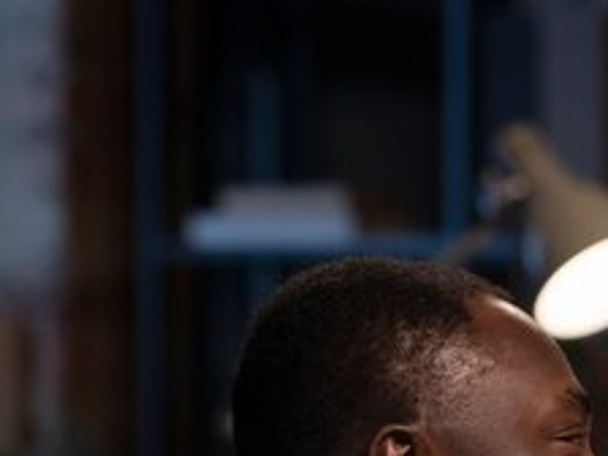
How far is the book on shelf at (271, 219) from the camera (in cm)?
721.3
